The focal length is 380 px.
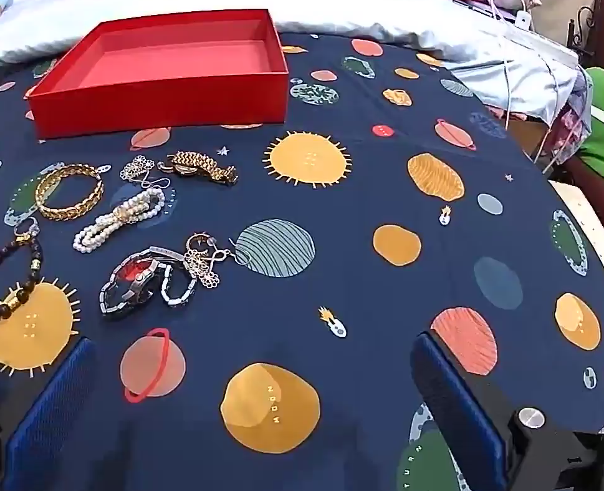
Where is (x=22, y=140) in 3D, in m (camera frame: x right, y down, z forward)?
(-0.279, -0.106, 0.304)

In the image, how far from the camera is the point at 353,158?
31.6 centimetres

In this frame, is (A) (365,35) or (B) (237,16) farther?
(A) (365,35)

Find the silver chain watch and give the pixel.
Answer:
[144, 283]

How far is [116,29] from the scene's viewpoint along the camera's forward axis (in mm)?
432

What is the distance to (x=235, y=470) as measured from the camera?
0.153 metres

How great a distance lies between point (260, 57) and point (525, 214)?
1.170ft

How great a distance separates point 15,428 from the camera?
6.1 centimetres

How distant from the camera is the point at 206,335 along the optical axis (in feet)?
0.654

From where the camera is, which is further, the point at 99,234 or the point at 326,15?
the point at 326,15

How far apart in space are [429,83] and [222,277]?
0.387m

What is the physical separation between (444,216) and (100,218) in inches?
9.77

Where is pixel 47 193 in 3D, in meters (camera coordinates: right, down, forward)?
(-0.202, -0.041, 0.259)

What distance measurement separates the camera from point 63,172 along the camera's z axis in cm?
27.3

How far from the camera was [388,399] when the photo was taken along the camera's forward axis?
0.184 metres

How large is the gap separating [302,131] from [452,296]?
0.192 meters

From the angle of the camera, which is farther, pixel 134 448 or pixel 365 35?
pixel 365 35

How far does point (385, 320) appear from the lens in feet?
0.708
